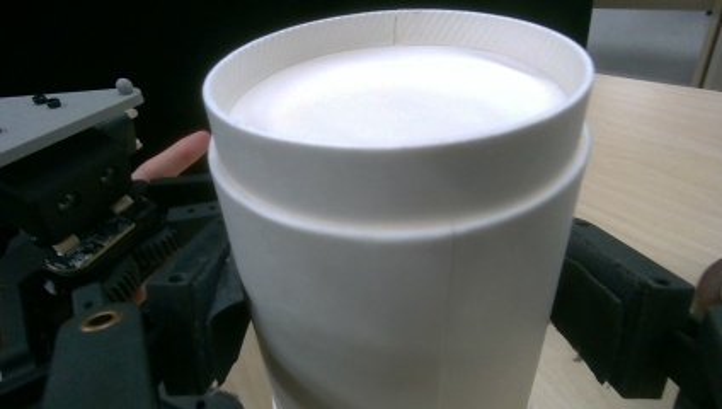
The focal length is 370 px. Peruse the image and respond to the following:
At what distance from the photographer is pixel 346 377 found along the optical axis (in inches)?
2.52

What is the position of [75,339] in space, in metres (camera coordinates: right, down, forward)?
(-0.044, 0.021, 0.057)

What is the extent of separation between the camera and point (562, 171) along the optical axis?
0.053 meters

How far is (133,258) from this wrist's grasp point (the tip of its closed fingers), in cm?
11.9

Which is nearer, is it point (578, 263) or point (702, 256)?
point (578, 263)

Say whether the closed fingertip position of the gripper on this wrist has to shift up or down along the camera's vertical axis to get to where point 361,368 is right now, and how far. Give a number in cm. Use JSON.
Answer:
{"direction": "down", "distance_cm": 2.1}

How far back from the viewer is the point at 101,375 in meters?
0.050

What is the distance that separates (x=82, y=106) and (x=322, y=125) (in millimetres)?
129

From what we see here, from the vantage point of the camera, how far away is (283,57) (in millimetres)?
82

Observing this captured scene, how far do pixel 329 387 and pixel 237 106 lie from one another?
0.183ft

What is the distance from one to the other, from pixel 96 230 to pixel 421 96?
0.488 ft

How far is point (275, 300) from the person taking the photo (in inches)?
2.41

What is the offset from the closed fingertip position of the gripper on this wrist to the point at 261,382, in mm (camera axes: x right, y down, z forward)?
(-76, 114, 137)

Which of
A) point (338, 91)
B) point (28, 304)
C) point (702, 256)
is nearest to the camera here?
point (338, 91)

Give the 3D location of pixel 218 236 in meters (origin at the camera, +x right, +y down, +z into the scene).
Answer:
(-0.031, 0.007, 0.082)

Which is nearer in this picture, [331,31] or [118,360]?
[118,360]

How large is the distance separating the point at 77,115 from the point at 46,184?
2.8 cm

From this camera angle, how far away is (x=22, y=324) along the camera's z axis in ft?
0.429

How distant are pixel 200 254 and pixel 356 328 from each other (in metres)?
0.037

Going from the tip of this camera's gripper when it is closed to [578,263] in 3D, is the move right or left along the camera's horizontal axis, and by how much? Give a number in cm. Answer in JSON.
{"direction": "right", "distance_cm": 3.7}

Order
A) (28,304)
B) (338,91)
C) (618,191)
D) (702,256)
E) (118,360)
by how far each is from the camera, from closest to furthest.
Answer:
1. (118,360)
2. (338,91)
3. (28,304)
4. (702,256)
5. (618,191)

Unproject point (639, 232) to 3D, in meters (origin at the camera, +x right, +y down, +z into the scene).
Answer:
(0.201, 0.020, 0.264)

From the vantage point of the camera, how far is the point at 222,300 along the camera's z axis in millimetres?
70

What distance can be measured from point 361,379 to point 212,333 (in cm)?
2.8

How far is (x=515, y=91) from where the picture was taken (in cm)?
7.0

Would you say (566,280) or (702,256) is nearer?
(566,280)

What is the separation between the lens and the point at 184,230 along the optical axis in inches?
6.86
